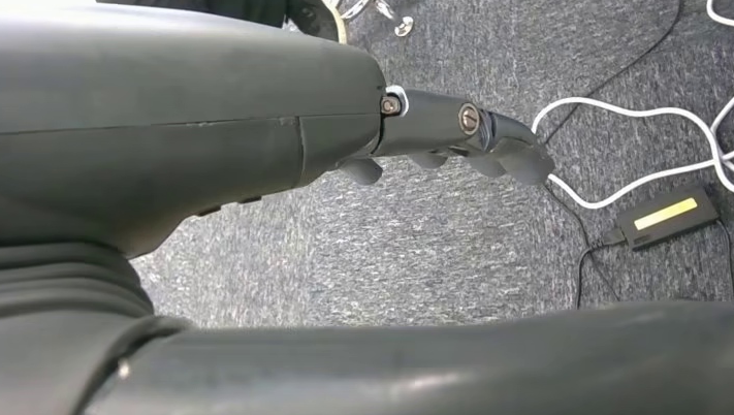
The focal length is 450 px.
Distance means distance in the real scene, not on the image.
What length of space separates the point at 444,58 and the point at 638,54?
23.8 cm

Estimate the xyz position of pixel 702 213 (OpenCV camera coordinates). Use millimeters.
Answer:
(324, 5, 407)

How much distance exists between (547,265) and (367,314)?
251 millimetres

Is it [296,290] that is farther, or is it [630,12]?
[296,290]

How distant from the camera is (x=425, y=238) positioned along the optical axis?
1.908 feet

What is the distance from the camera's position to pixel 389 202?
0.622m

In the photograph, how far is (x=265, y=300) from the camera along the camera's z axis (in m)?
0.714

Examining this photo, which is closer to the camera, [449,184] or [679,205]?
[679,205]

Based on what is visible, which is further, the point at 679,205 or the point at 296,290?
the point at 296,290

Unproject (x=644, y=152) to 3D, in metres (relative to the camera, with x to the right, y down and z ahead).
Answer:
(0.294, -0.059, 0.453)

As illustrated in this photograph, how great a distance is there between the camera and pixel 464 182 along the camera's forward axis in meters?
0.571

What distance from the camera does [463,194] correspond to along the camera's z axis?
56.7cm

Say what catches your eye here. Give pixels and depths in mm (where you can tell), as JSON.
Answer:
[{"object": "small black power adapter", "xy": [666, 216], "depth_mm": 424}, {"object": "grey carpet", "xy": [417, 250], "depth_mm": 583}, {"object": "white cable", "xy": [674, 167]}]

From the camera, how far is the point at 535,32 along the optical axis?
1.790 feet

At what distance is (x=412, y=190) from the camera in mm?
609

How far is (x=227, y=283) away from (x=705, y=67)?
2.368ft

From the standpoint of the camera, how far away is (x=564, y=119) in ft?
1.664

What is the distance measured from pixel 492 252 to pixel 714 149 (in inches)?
9.75
